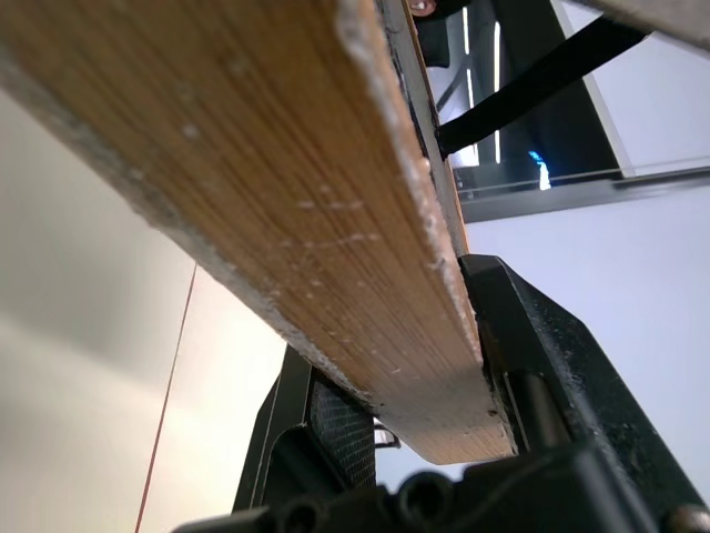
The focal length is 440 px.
Query: Please report the distance between the lens and the spot at (x=369, y=445). No need to be exact.
Result: Around 8 cm.
Query: What's the range from the camera to the spot at (x=470, y=335)? No need to be exact.
Result: Around 6 cm.
Query: 2 cm: is the spot at (x=145, y=156) farther than that from the camera?
Result: Yes.
Query: Give me the range from the camera to the spot at (x=342, y=462). No need to be exact.
Result: Around 7 cm.
Query: Depth of the spot at (x=69, y=83) from the viewer? No need to be exact.
Result: Around 5 cm.
Query: Is the spot at (x=344, y=343) more than 3 cm from where the picture was taken?
Result: Yes.
Query: How far does the camera sit from the spot at (x=342, y=389)? No need to be exact.
Result: Around 7 cm.
Query: Determine the distance from the spot at (x=342, y=462) to the spot at (x=69, y=83). No need to be exact.
Result: Around 6 cm.
